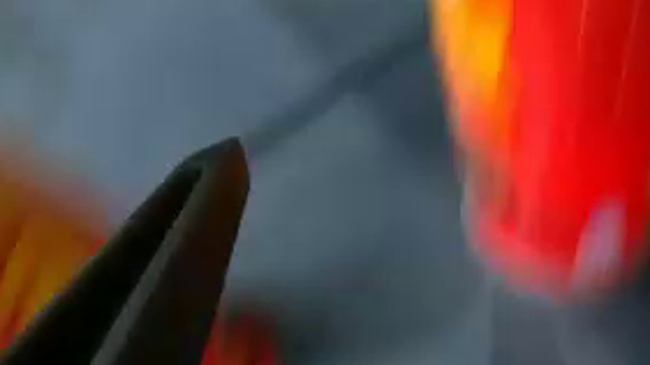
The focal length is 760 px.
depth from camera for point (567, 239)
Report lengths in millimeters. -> roughly 194 mm
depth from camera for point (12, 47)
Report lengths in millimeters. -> roughly 335 mm
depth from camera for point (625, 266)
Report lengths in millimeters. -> roughly 232 mm
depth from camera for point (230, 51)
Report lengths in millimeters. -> roughly 310 mm
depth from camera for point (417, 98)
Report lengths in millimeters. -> roughly 281 mm
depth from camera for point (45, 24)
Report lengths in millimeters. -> roughly 338 mm
